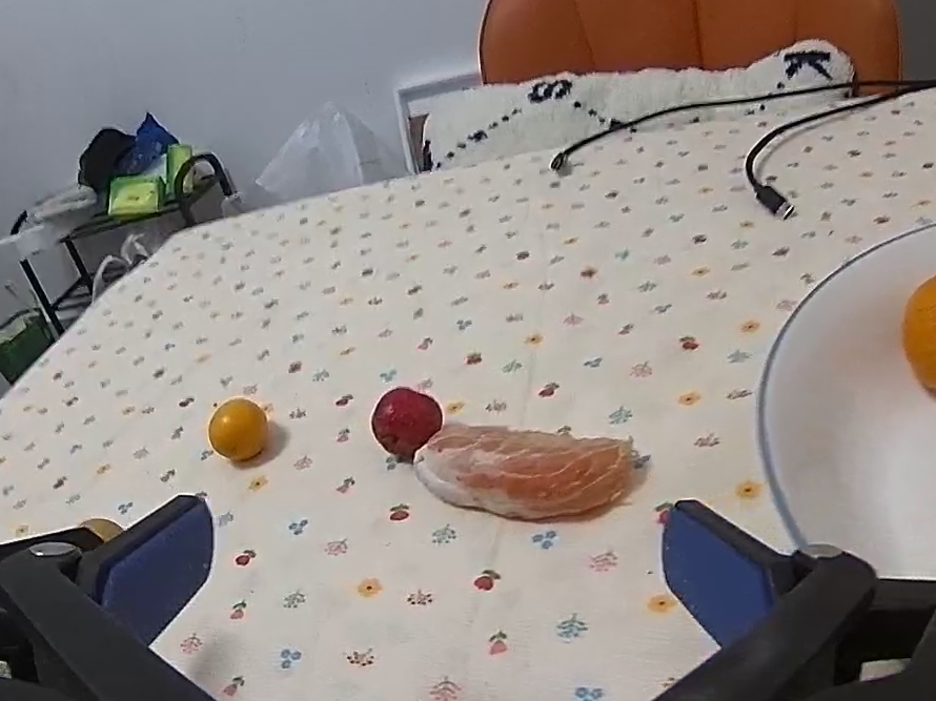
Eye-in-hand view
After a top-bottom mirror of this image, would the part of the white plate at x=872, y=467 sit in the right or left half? right
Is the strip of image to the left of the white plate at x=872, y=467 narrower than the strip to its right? no
